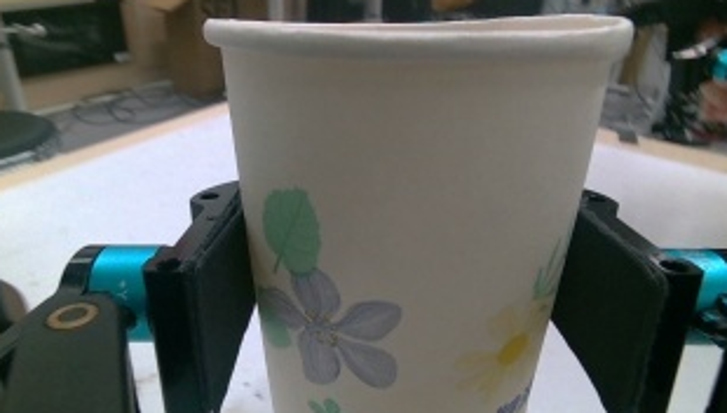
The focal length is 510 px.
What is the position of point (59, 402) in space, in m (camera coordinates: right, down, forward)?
(-0.031, 0.020, 0.050)

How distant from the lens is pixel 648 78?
10.348 ft

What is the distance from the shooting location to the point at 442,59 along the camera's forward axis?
2.19 inches

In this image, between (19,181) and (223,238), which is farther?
(19,181)

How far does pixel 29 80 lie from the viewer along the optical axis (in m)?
2.275

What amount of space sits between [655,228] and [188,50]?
8.293 feet

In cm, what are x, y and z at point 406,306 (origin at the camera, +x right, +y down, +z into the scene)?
(0.6, 1.4, 7.2)

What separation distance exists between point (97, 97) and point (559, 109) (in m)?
2.891

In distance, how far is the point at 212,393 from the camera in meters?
0.076

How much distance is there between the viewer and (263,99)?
0.216 ft

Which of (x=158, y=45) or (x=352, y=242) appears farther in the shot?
(x=158, y=45)

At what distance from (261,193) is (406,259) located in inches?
0.93

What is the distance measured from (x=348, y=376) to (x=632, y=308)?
4.3cm

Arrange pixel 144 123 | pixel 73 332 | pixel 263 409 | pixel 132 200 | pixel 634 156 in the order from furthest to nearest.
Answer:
pixel 144 123, pixel 634 156, pixel 132 200, pixel 263 409, pixel 73 332

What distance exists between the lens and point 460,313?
7.3cm

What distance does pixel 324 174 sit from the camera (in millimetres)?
65

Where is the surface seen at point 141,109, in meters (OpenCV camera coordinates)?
(-1.066, -0.467, 2.420)

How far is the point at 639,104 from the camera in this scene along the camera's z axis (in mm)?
2901

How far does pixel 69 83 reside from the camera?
7.969 feet

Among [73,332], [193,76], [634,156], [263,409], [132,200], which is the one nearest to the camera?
[73,332]

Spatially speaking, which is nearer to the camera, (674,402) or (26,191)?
(674,402)

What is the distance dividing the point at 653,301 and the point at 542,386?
0.658 feet

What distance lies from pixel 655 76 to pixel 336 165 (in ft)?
11.935
